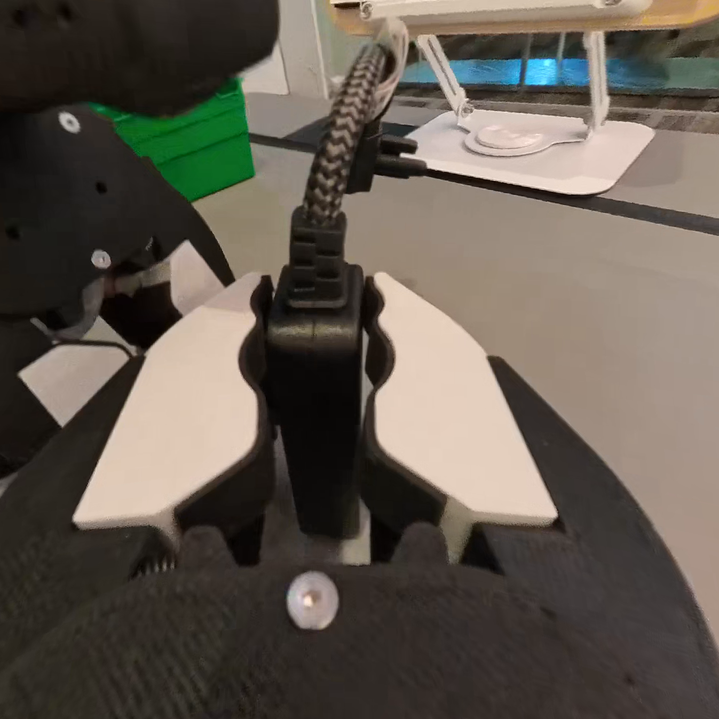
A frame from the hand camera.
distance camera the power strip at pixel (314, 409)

approximately 122mm

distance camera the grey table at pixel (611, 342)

approximately 250mm

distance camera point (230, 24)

approximately 60mm

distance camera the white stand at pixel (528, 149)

approximately 407mm

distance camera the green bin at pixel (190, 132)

approximately 382mm

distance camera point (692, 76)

approximately 2440mm

